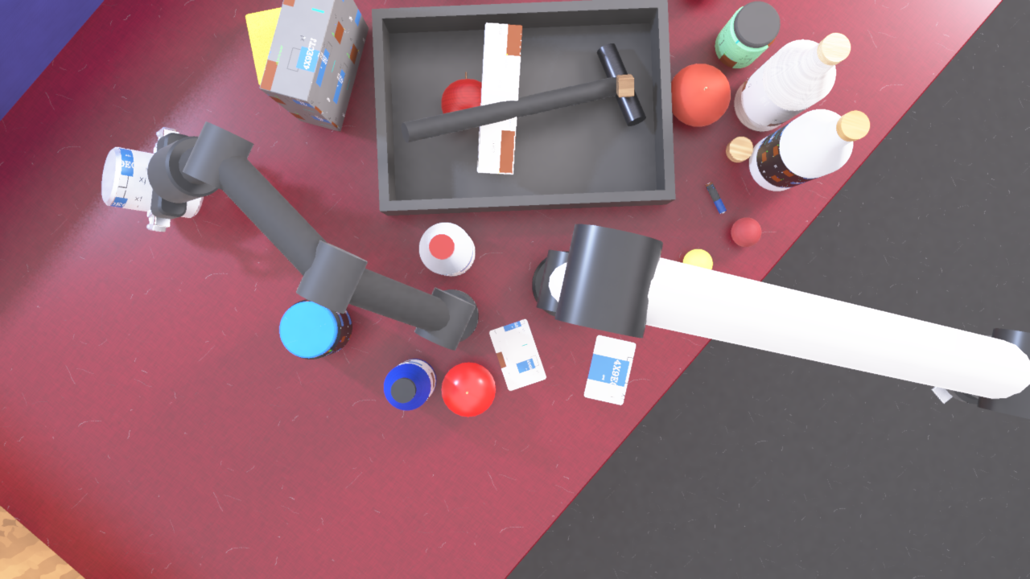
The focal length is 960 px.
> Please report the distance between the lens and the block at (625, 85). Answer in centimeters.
124 cm.
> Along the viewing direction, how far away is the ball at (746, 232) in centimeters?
126 cm.
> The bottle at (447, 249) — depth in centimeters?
112 cm.
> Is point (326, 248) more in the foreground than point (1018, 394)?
Nope.
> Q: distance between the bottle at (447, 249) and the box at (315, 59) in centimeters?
26 cm.
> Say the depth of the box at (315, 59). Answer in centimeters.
109 cm.
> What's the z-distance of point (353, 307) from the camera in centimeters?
130 cm.
